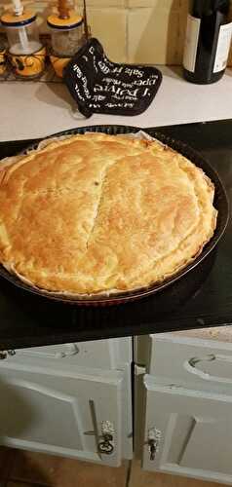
How far is the bottle label @ (191, 43) from the backsplash tile @ (153, 36)? (Unit: mm) Just the number. 95
depth from camera for the backsplash tile @ (153, 36)
(Unit: mm) Just the number. 1207
Estimate how far from the lens the yellow ceramic pot @ (28, 63) is. (Unit: mm) Just the number. 1191
